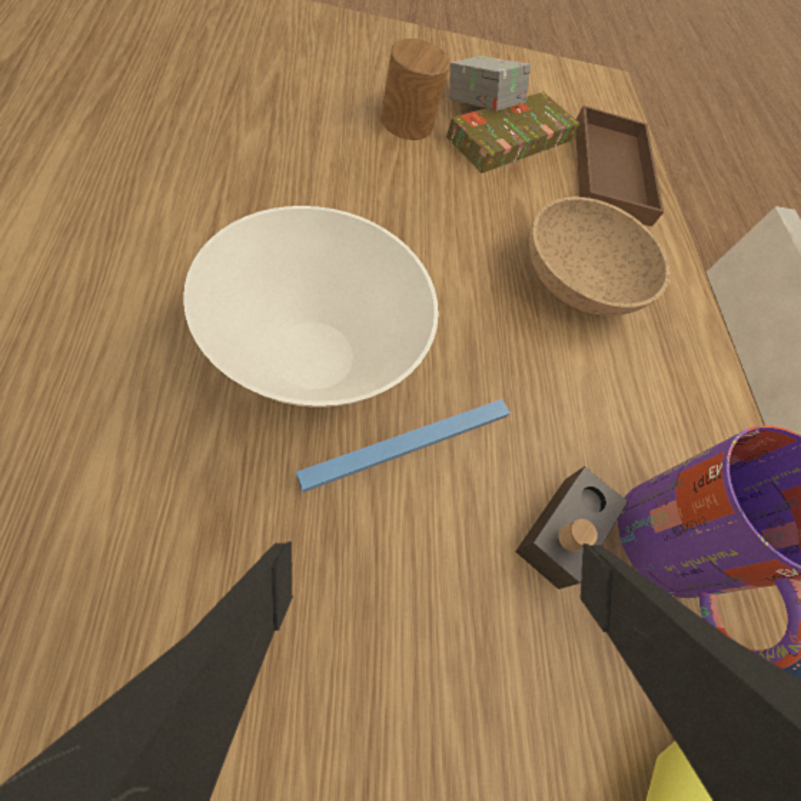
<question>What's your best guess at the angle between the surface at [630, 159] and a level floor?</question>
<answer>0°.</answer>
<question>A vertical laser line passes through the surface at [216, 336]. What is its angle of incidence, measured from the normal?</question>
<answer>59°.</answer>
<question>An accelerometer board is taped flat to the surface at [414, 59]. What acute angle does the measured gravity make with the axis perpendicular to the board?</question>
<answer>0°.</answer>
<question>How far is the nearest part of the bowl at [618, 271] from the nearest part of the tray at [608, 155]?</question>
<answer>2 in.</answer>
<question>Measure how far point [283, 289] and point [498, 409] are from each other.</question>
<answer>7 in.</answer>
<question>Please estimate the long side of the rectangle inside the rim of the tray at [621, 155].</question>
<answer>6 in.</answer>
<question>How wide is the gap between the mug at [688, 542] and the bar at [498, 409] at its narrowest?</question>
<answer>4 in.</answer>
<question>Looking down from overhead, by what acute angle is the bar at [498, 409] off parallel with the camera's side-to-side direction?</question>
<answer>25°.</answer>
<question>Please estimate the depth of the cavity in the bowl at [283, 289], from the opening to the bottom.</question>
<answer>3 in.</answer>
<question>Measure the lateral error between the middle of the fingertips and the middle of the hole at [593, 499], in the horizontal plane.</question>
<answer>6 in.</answer>
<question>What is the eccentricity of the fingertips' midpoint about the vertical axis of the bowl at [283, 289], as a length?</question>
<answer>7 in.</answer>
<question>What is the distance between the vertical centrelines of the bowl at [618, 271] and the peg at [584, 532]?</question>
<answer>10 in.</answer>
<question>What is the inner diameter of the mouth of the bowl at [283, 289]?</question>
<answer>6 in.</answer>
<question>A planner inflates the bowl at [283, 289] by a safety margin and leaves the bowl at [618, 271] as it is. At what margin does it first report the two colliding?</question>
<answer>5 in.</answer>
